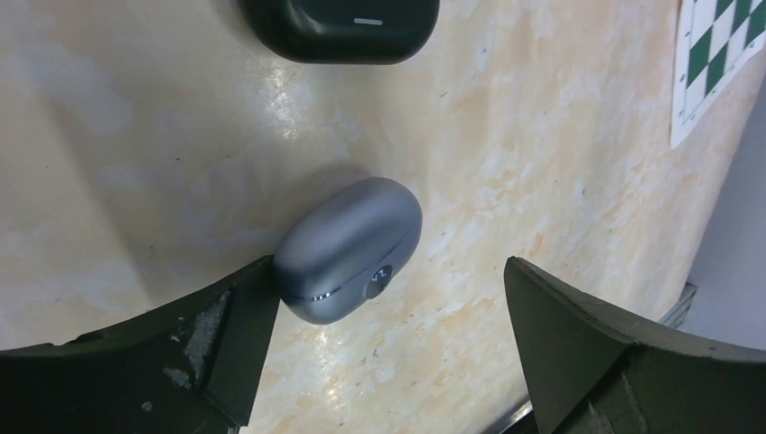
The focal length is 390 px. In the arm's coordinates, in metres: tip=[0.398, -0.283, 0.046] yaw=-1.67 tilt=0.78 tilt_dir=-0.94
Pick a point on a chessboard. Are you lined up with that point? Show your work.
Chessboard: pixel (722, 24)
Where the gripper would land, going straight down: (389, 267)
Offset right in the image ≈ 0.364 m
Offset up in the image ≈ 0.104 m
Image right, in the arm's axes = (cos(yaw), sin(yaw)) = (cos(-1.67), sin(-1.67)) = (-0.099, -0.995)
Image up, in the arm's axes = (-sin(yaw), cos(yaw)) = (0.995, -0.099)
Move = offset right × image right + offset up × image up = 0.364 × (-0.099, -0.995) + 0.104 × (0.995, -0.099) = (0.067, -0.372) m
Target = tip + move = (0.398, -0.283) + (0.067, -0.372) = (0.465, -0.655) m
Distance to move = √(0.067² + (-0.372)²) = 0.378 m
Lined up (within 0.02 m)? 0.378 ≥ 0.02, so no
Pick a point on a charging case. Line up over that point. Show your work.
Charging case: pixel (350, 244)
Where the gripper would land, going straight down: (389, 267)
Offset right in the image ≈ -0.019 m
Offset up in the image ≈ 0.016 m
Image right, in the arm's axes = (cos(yaw), sin(yaw)) = (cos(-1.67), sin(-1.67)) = (-0.099, -0.995)
Image up, in the arm's axes = (-sin(yaw), cos(yaw)) = (0.995, -0.099)
Move = offset right × image right + offset up × image up = -0.019 × (-0.099, -0.995) + 0.016 × (0.995, -0.099) = (0.018, 0.017) m
Target = tip + move = (0.398, -0.283) + (0.018, 0.017) = (0.416, -0.266) m
Distance to move = √(0.018² + 0.017²) = 0.025 m
Lined up before the move (within 0.02 m)? 0.025 ≥ 0.02, so no
